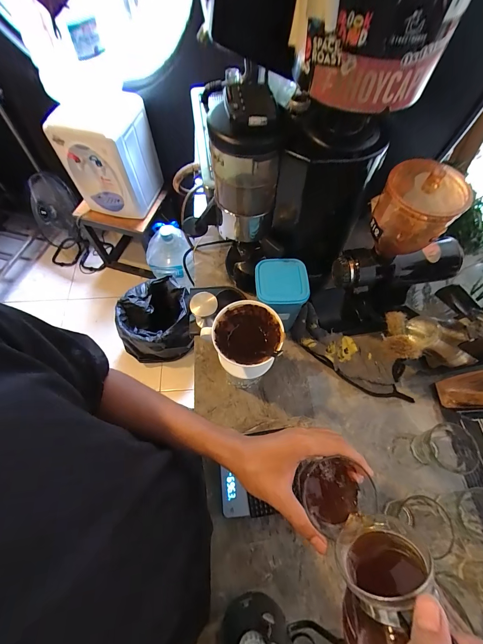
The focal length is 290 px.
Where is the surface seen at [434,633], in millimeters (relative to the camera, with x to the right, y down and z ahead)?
(122, 197, 181)

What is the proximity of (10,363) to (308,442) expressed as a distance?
11.20 inches

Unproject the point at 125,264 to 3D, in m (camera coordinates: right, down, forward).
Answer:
(-0.737, -0.367, 1.813)

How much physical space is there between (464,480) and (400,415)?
0.459 ft

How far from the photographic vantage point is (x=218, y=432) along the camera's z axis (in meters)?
0.362

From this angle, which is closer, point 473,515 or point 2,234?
point 473,515

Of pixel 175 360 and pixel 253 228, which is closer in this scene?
pixel 253 228

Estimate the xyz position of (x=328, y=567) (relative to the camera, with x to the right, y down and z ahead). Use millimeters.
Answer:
(143, 404, 469)

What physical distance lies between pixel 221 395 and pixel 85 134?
1046 mm

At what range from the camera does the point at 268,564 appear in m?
0.467

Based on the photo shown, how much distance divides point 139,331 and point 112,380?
1020 millimetres

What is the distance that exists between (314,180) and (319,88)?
0.407 ft

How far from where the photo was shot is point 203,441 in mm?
347

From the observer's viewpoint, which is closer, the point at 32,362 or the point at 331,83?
the point at 32,362

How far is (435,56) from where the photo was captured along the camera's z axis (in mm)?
305

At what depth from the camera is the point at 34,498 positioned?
16.7 centimetres

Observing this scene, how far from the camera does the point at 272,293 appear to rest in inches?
20.28

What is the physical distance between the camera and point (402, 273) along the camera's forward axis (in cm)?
51.3

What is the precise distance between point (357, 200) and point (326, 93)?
0.658 ft

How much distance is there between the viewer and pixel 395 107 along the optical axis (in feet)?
1.107

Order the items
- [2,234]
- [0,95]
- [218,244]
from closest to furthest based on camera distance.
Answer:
[218,244] → [0,95] → [2,234]

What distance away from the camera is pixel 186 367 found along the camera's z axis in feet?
5.159

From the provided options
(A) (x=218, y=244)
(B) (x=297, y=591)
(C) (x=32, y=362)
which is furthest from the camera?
(A) (x=218, y=244)
